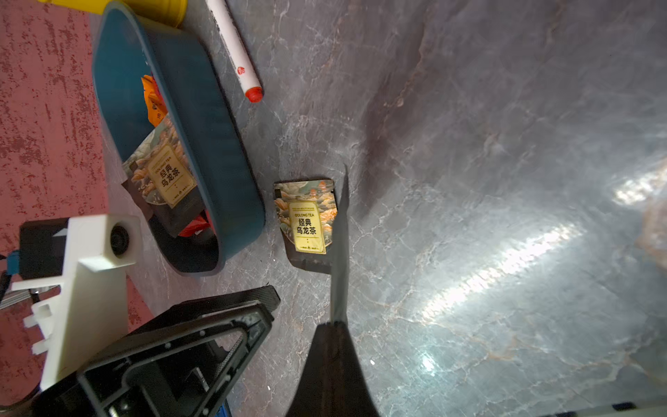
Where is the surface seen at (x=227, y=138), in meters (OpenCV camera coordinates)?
(-0.102, -0.061, 0.234)

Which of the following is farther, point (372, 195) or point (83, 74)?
point (83, 74)

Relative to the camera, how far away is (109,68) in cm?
26.2

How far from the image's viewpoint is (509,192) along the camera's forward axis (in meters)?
0.137

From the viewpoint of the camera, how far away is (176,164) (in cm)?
22.8

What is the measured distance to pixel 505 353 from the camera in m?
0.164

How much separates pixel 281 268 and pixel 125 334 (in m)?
0.152

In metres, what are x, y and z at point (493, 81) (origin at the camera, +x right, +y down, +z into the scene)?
(0.089, -0.062, 0.127)

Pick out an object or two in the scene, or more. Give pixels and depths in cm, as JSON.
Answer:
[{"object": "dark teal storage box", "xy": [216, 162], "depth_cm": 21.7}, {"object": "yellow-labelled tea bag", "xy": [162, 173], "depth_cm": 23.1}]

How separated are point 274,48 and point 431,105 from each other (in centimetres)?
13.8

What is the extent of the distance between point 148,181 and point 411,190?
9.86 inches

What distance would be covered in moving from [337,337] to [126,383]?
0.349 ft

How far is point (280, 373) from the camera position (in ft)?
1.171

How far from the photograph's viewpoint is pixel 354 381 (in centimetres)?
6.5

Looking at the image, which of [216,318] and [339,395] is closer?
[339,395]

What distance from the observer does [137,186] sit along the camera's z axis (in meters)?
0.241

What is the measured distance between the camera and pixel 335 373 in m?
0.068

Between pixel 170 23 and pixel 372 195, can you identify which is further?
pixel 170 23
